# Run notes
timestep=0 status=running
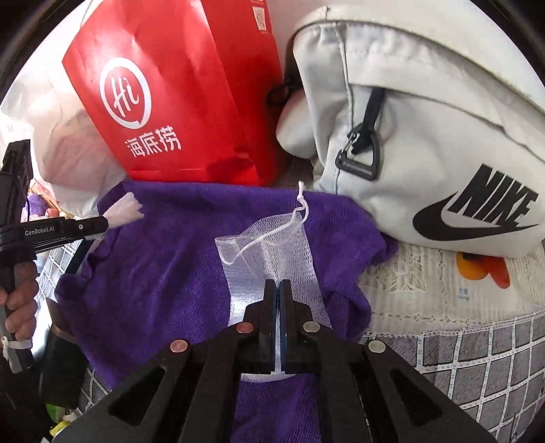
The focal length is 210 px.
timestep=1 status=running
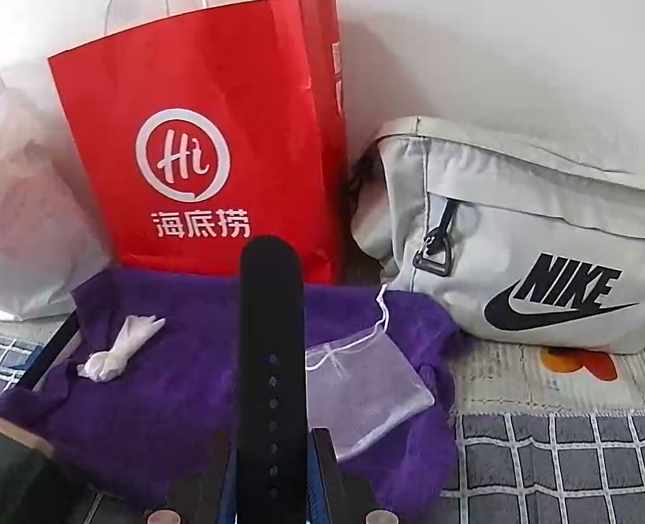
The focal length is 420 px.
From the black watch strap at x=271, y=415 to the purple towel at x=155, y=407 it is 9.5 in.
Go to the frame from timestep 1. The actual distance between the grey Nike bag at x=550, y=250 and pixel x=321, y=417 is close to 8.6 in.
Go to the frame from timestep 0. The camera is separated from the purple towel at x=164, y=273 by 7.2 in.
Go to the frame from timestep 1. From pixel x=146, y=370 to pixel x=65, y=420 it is 3.4 in.
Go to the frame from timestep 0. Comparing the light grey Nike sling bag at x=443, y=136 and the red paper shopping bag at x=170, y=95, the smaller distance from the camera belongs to the light grey Nike sling bag.
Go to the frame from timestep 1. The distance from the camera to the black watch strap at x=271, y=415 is 4.0 in.
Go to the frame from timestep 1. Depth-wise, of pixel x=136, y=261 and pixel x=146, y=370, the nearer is pixel x=146, y=370.
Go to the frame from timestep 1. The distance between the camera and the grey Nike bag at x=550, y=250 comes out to 11.7 in.
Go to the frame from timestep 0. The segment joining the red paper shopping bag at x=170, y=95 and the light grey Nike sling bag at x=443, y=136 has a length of 7.8 in.
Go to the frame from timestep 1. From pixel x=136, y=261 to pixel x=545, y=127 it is 17.8 in.
